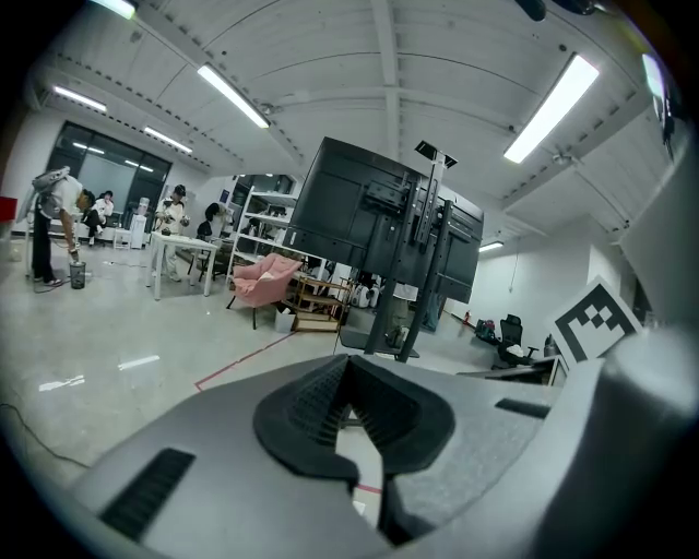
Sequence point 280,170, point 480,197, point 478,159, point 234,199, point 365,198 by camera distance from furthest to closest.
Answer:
point 234,199 → point 280,170 → point 480,197 → point 478,159 → point 365,198

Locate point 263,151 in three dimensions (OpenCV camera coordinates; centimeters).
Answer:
(-175.0, -262.5, 270.3)

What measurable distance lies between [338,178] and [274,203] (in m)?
2.87

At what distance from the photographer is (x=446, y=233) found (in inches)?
29.96

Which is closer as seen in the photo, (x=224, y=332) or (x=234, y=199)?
(x=224, y=332)

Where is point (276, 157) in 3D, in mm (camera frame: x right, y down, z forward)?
(-1524, -2566, 2908)

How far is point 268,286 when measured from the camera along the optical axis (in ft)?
5.91

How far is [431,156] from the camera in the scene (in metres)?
0.83

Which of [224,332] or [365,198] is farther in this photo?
[224,332]

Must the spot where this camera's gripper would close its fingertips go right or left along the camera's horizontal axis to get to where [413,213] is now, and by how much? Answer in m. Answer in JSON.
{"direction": "right", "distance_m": 0.300}

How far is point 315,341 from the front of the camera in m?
1.94

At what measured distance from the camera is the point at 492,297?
3647 mm

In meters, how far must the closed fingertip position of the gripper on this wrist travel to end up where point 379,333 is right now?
0.70

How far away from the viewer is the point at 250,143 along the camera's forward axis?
97.04 inches

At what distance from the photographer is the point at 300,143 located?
242.1cm

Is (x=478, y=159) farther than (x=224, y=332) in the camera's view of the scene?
Yes

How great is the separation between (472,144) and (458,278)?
6.396ft

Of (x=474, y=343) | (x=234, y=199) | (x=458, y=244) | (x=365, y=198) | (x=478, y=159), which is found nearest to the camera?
(x=365, y=198)

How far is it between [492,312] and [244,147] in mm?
7082

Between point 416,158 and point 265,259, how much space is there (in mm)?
2781

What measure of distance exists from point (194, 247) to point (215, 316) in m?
0.96

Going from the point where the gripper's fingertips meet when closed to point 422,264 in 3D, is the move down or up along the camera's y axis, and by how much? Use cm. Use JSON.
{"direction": "up", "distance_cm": 12.5}

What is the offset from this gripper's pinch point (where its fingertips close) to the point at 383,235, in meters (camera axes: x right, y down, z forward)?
(0.171, -0.270, 0.704)

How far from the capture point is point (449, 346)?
261.2cm

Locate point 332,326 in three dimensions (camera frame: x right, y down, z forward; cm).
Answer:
(-22.7, 70.1, 229.5)

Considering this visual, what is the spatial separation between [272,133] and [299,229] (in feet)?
8.72

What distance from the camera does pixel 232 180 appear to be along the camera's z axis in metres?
4.55
